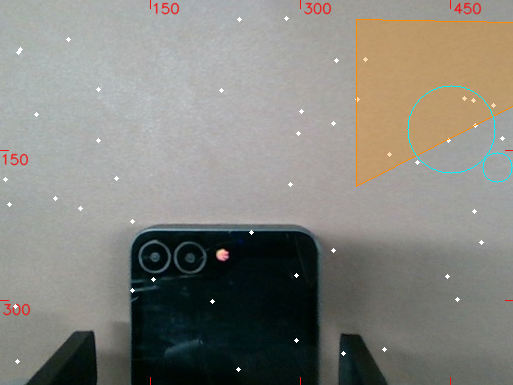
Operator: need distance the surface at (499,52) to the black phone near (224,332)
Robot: about 154 millimetres
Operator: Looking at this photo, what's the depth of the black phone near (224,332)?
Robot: about 151 millimetres
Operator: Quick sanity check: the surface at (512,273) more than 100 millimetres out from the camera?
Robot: yes
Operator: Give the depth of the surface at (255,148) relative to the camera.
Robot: about 168 millimetres
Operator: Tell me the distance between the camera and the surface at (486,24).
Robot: about 166 millimetres
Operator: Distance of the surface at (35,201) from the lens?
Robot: about 168 millimetres
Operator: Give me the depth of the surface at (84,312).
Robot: about 169 millimetres
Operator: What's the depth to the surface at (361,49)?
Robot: about 166 millimetres
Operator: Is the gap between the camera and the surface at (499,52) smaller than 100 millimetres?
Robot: no
